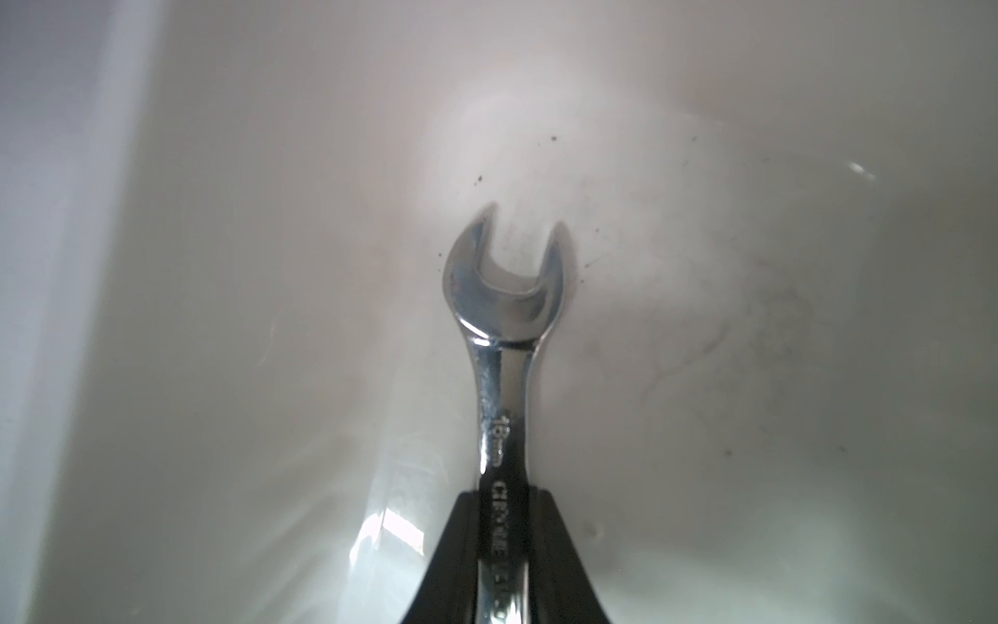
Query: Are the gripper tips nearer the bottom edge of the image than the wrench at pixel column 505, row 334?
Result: Yes.
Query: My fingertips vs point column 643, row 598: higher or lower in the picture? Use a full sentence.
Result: The fingertips are higher in the picture.
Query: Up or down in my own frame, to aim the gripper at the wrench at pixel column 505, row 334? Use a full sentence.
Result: To aim directly at the wrench at pixel column 505, row 334, the end effector must shift, in its own frame, up.
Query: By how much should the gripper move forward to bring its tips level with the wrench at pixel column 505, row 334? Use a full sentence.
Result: Moving straight along its axis, the tool tip reaches the level of the wrench at pixel column 505, row 334 after 1.8 cm.
